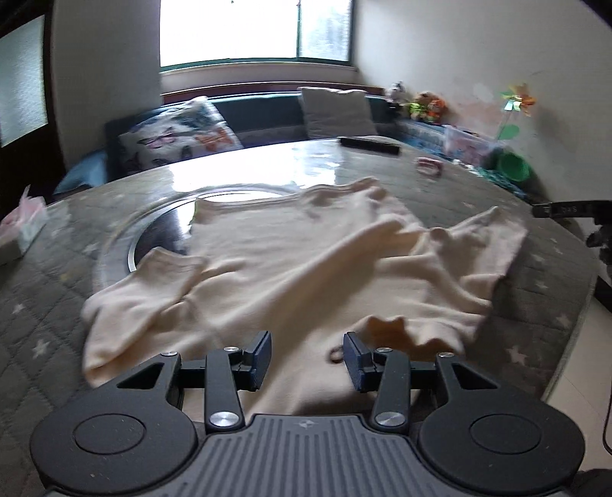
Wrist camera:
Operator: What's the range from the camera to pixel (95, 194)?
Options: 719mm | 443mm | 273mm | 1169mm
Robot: 443mm
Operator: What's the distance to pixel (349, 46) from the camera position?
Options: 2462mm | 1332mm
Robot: 2462mm
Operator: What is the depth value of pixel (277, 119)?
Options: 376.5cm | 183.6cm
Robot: 183.6cm
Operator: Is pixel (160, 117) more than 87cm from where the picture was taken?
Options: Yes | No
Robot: Yes
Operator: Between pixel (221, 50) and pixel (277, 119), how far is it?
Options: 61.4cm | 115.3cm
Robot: 115.3cm
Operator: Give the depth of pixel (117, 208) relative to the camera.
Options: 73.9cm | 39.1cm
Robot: 39.1cm
